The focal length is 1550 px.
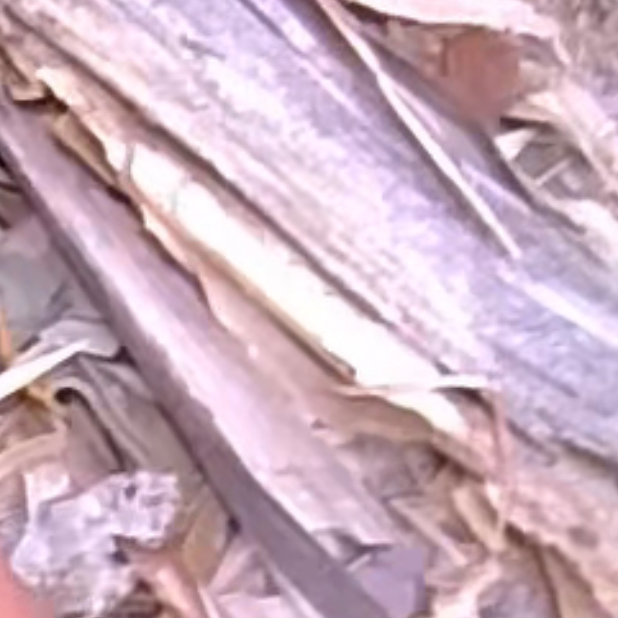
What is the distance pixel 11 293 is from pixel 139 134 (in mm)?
96

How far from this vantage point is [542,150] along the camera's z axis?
78.2cm

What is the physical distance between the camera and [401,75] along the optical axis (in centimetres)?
72.0

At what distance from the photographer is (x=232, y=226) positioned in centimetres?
68.2

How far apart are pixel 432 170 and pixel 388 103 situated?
3.7cm

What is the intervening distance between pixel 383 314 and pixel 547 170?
0.145 meters

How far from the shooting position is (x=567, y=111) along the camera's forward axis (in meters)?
0.784

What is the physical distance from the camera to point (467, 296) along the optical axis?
2.302 feet

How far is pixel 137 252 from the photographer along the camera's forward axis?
688mm

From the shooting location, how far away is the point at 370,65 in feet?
2.363

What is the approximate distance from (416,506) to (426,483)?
0.037 ft

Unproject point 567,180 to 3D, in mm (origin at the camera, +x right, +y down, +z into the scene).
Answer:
(128, -64, 780)

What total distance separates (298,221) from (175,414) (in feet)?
0.362

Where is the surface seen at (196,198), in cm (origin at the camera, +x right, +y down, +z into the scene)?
(-5.0, -4.9, 68.1)

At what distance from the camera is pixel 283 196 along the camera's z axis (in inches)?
27.12

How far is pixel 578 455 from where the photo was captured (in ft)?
2.272

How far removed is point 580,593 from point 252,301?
187 millimetres

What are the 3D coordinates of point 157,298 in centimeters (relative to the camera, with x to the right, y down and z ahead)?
(-6.7, -0.5, 67.9)
